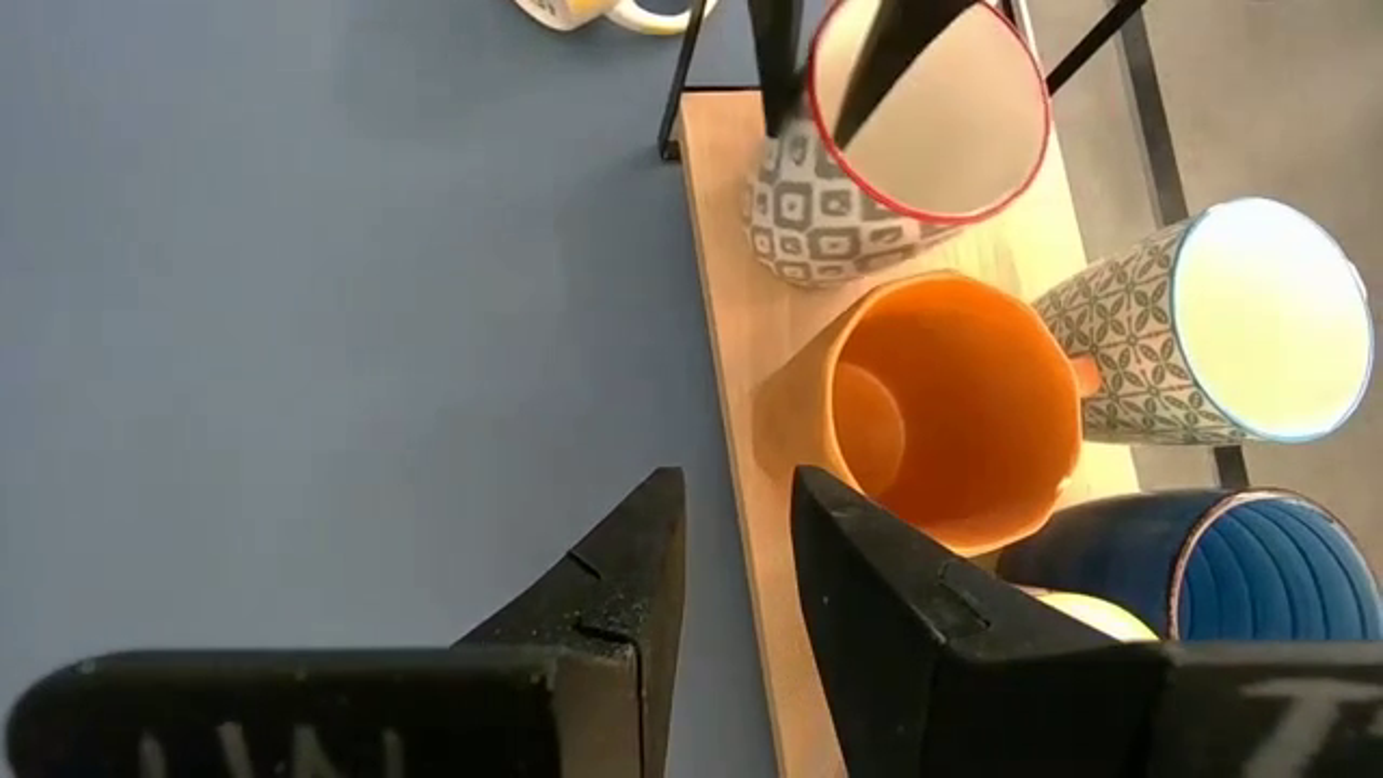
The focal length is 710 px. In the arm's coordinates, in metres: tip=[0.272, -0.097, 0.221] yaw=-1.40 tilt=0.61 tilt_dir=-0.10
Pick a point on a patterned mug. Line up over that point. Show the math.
Patterned mug: pixel (1217, 320)
Where the gripper would land: (623, 534)
Error right in the picture ≈ 0.183 m
Error up in the picture ≈ 0.069 m
Picture right, in the arm's axes = (cos(yaw), sin(yaw)) = (cos(-1.40), sin(-1.40)) = (0.170, -0.985)
Picture up, in the arm's axes = (-sin(yaw), cos(yaw)) = (0.985, 0.170)
Move = error right × picture right + error up × picture up = 0.183 × (0.170, -0.985) + 0.069 × (0.985, 0.170) = (0.099, -0.169) m
Goal = tip + move = (0.272, -0.097) + (0.099, -0.169) = (0.371, -0.266) m
Length of the move = √(0.099² + (-0.169)²) = 0.196 m
Already lined up (within 0.02 m)? 0.196 ≥ 0.02, so no
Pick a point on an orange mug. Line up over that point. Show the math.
Orange mug: pixel (923, 400)
Where the gripper would land: (623, 534)
Error right in the picture ≈ 0.117 m
Error up in the picture ≈ 0.054 m
Picture right, in the arm's axes = (cos(yaw), sin(yaw)) = (cos(-1.40), sin(-1.40)) = (0.170, -0.985)
Picture up, in the arm's axes = (-sin(yaw), cos(yaw)) = (0.985, 0.170)
Move = error right × picture right + error up × picture up = 0.117 × (0.170, -0.985) + 0.054 × (0.985, 0.170) = (0.073, -0.106) m
Goal = tip + move = (0.272, -0.097) + (0.073, -0.106) = (0.345, -0.203) m
Length of the move = √(0.073² + (-0.106)²) = 0.129 m
Already lined up (within 0.02 m)? 0.129 ≥ 0.02, so no
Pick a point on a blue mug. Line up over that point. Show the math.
Blue mug: pixel (1232, 565)
Where the gripper would land: (623, 534)
Error right in the picture ≈ 0.209 m
Error up in the picture ≈ -0.012 m
Picture right, in the arm's axes = (cos(yaw), sin(yaw)) = (cos(-1.40), sin(-1.40)) = (0.170, -0.985)
Picture up, in the arm's axes = (-sin(yaw), cos(yaw)) = (0.985, 0.170)
Move = error right × picture right + error up × picture up = 0.209 × (0.170, -0.985) + (-0.012) × (0.985, 0.170) = (0.024, -0.208) m
Goal = tip + move = (0.272, -0.097) + (0.024, -0.208) = (0.296, -0.305) m
Length of the move = √(0.024² + (-0.208)²) = 0.209 m
Already lined up (within 0.02 m)? 0.209 ≥ 0.02, so no
